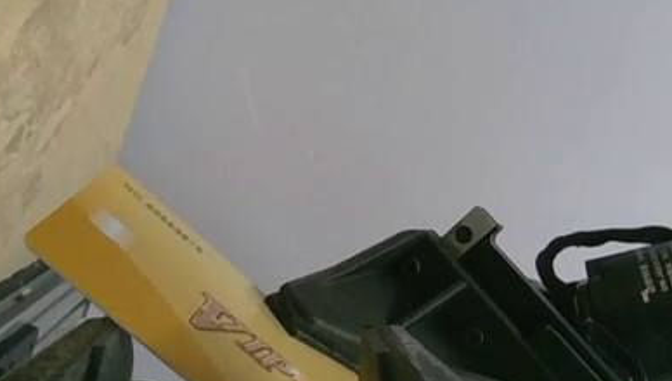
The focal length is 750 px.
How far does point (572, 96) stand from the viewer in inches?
28.84

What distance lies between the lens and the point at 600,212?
0.74 metres

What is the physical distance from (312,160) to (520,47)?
0.22m

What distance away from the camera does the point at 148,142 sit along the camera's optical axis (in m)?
0.72

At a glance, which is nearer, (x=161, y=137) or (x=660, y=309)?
(x=660, y=309)

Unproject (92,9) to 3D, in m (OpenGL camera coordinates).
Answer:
(-0.149, 0.111, -0.449)

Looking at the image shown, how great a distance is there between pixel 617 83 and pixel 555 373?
21.95 inches

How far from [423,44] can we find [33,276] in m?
0.41

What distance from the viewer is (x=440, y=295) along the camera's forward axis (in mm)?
235

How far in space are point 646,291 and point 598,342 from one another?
27 millimetres

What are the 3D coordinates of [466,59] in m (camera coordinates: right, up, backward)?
(0.122, 0.124, -0.724)

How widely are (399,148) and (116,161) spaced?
274mm

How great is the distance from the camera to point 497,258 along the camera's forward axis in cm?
25.7

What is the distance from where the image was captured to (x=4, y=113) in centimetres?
36.4

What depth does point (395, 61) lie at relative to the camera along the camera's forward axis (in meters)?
0.72

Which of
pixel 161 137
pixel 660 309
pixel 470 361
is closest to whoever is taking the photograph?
pixel 470 361

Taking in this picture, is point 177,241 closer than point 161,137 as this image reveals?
Yes

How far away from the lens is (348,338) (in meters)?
0.19

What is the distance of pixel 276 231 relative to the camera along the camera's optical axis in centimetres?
73.1

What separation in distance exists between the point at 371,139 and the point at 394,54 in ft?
0.27

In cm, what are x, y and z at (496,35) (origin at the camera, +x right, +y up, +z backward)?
(15.0, 14.6, -72.3)

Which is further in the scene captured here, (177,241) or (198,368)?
(177,241)

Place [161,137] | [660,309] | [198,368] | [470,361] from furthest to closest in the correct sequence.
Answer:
[161,137], [660,309], [470,361], [198,368]
